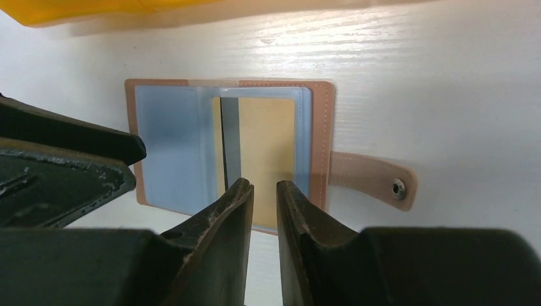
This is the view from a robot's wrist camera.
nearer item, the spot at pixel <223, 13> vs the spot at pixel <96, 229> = spot at pixel <96, 229>
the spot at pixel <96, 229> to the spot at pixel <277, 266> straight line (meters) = 0.188
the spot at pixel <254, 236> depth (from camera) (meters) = 0.204
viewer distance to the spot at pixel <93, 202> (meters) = 0.119
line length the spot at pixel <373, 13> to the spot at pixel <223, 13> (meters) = 0.088
